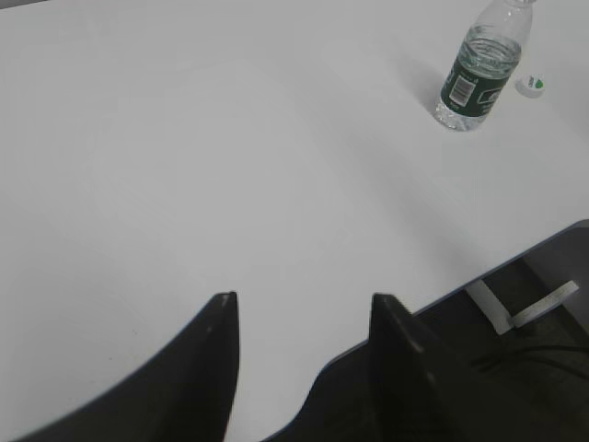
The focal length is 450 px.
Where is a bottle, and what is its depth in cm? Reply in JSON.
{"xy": [490, 54], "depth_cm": 46.4}
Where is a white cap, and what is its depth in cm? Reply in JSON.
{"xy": [530, 87], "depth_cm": 61.5}
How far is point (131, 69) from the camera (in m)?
0.565
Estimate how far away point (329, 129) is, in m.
0.539
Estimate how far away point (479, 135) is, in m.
0.561
